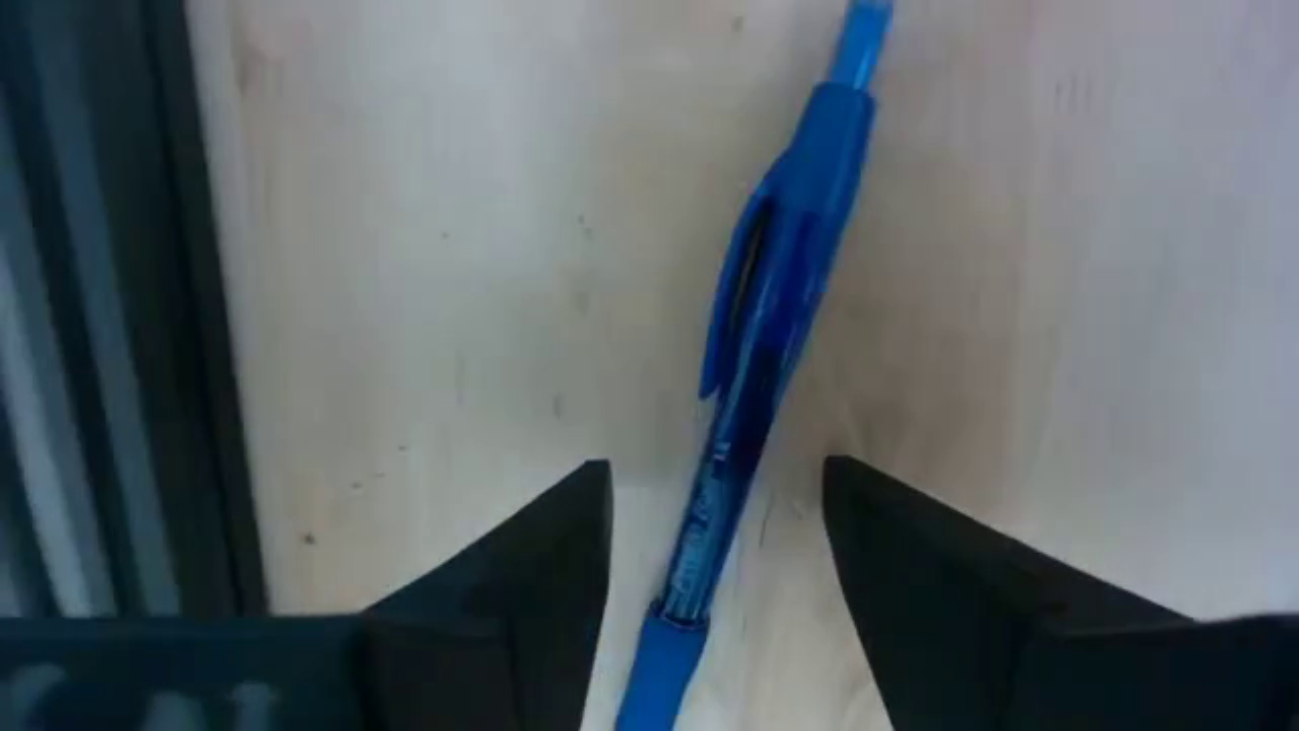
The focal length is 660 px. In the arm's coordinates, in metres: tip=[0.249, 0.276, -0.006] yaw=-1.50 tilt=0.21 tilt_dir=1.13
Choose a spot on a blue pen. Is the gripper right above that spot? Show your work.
Blue pen: pixel (756, 396)
Where the gripper would land: (717, 486)
Gap right in the picture ≈ 0.006 m
Gap up in the picture ≈ 0.018 m
Picture right, in the arm's axes = (cos(yaw), sin(yaw)) = (cos(-1.50), sin(-1.50)) = (0.071, -0.997)
Picture up, in the arm's axes = (-sin(yaw), cos(yaw)) = (0.997, 0.071)
Move = gap right * picture right + gap up * picture up = 0.006 * (0.071, -0.997) + 0.018 * (0.997, 0.071) = (0.018, -0.005) m
Goal = tip + move = (0.249, 0.276) + (0.018, -0.005) = (0.267, 0.271) m
Distance to move = sqrt(0.018^2 + (-0.005)^2) = 0.019 m
Lined up (within 0.02 m)? 0.019 < 0.02, so yes
